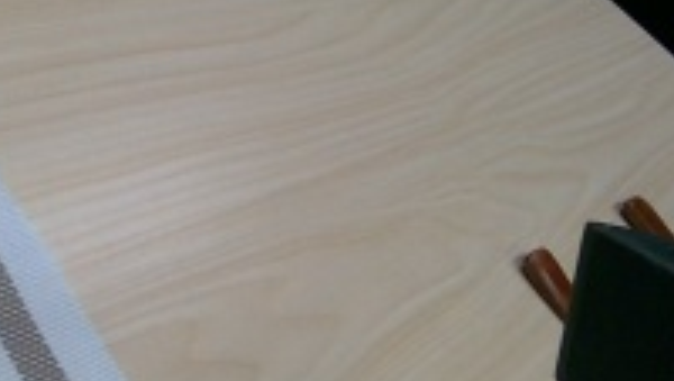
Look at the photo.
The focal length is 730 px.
<question>what depth is the point at (187,183) at
I need it in inches. No need to be exact. Reply in plain English.</question>
<answer>It's about 10 in away.</answer>
<question>Which lies at the greater depth: the point at (75,69) or the point at (668,224)? Reply in plain English.</question>
<answer>The point at (668,224) lies farther out.</answer>
<question>What's the depth to the point at (379,79), in inches? No need to be exact. Reply in plain English.</question>
<answer>Its depth is about 14 in.</answer>
